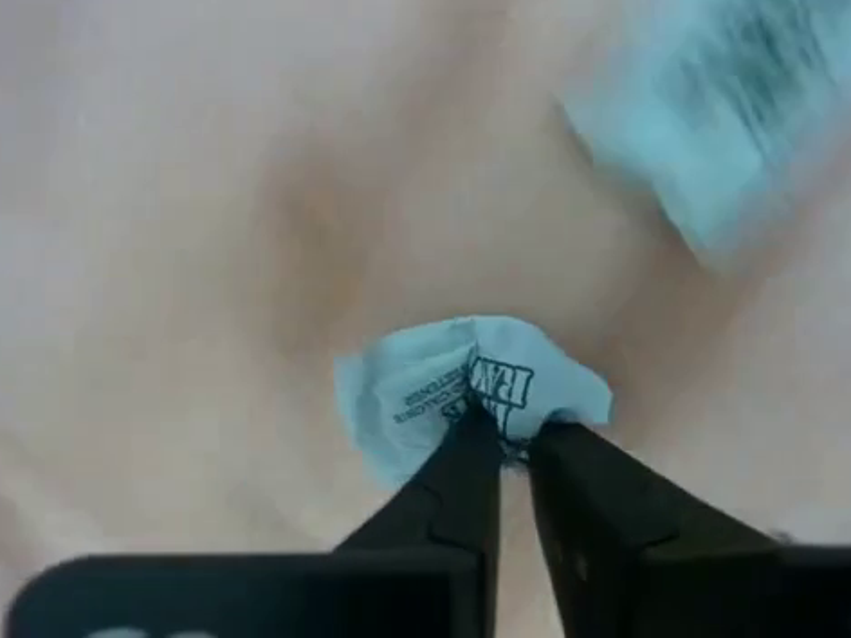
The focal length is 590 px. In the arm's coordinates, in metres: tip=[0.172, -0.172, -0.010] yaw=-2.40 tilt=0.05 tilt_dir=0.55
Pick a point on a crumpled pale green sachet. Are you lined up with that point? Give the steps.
Crumpled pale green sachet: at (467, 390)
Spot straight below the gripper: (506, 405)
Offset right in the picture ≈ -0.007 m
Offset up in the picture ≈ 0.007 m
Picture right, in the arm's axes = (cos(yaw), sin(yaw)) = (cos(-2.40), sin(-2.40)) = (-0.737, -0.675)
Picture up, in the arm's axes = (-sin(yaw), cos(yaw)) = (0.675, -0.737)
Move = offset right × picture right + offset up × picture up = -0.007 × (-0.737, -0.675) + 0.007 × (0.675, -0.737) = (0.010, 0.000) m
Target = tip + move = (0.172, -0.172) + (0.010, 0.000) = (0.182, -0.172) m
Length of the move = √(0.010² + 0.000²) = 0.010 m
Lined up (within 0.02 m)? 0.010 < 0.02, so yes
